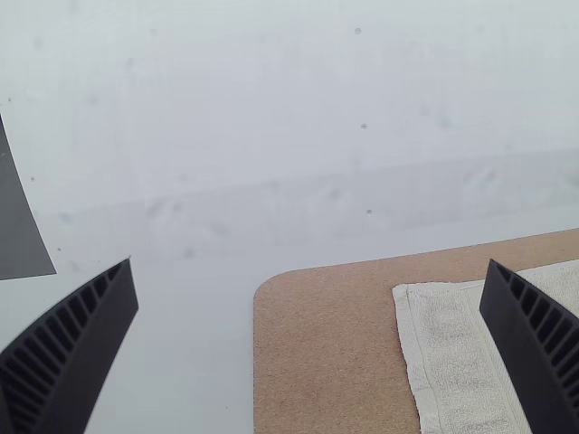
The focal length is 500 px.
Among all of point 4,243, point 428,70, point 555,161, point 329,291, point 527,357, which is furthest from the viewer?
point 4,243

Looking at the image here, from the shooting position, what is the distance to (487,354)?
0.349 meters

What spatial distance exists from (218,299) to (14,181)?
610mm

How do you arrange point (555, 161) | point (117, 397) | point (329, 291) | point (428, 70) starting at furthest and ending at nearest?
point (555, 161), point (428, 70), point (329, 291), point (117, 397)

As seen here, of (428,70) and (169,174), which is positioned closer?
(428,70)

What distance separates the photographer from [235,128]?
72.7 centimetres

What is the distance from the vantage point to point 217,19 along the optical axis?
2.064ft

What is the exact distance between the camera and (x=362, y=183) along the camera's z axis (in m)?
0.795

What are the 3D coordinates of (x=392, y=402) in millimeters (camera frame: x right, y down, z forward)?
(56, 123, 325)

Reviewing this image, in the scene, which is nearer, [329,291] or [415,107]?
[329,291]

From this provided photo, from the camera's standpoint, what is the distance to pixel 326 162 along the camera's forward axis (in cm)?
77.0

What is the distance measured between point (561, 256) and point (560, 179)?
457 millimetres

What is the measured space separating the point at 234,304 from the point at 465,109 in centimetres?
49.8

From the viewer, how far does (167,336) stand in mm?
407

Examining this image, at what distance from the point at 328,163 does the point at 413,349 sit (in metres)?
0.453

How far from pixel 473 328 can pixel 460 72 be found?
1.515ft

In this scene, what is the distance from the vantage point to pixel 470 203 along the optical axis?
0.833 meters

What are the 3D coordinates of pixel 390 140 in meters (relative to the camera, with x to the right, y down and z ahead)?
(0.121, -0.132, 0.756)

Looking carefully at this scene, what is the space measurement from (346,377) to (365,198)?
1.607 feet

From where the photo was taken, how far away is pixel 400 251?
1.556ft

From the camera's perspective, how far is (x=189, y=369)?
14.73 inches

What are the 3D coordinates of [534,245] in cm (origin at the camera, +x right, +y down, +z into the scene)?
(22.3, 2.0, 45.6)

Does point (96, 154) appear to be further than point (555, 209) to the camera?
Yes
